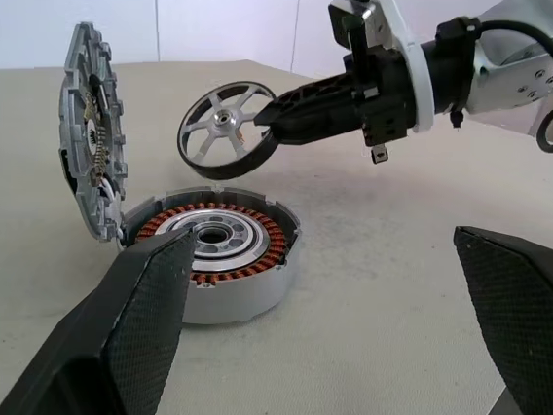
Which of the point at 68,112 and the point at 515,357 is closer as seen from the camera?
the point at 515,357

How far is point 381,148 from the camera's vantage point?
0.906 ft

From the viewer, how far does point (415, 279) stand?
23.4cm

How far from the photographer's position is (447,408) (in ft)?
0.52

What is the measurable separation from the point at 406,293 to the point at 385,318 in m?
0.03

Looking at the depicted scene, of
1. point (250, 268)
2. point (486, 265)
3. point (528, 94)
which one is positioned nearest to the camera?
point (486, 265)

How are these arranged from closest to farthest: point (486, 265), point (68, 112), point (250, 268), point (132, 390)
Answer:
1. point (132, 390)
2. point (486, 265)
3. point (68, 112)
4. point (250, 268)

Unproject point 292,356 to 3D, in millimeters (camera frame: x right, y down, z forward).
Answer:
(8, 69, 176)

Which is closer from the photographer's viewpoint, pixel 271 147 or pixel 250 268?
pixel 250 268

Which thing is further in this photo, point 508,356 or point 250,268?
point 250,268

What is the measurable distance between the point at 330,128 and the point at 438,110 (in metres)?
0.07

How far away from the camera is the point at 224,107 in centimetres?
27.0

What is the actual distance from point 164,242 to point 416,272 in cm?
19.5

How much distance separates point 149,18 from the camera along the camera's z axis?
2.329 ft

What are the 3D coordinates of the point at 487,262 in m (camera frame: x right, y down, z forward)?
(0.048, 0.013, 0.086)

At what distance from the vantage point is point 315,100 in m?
0.25

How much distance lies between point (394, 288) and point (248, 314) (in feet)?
0.30

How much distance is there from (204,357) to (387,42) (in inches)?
8.83

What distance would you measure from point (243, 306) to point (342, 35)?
20.5 cm

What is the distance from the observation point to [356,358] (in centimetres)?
17.8

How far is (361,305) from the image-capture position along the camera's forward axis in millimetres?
211

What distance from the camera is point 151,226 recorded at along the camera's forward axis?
20.7cm

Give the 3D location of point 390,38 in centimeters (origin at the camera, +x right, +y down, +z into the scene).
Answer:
(7.6, -11.2, 24.8)
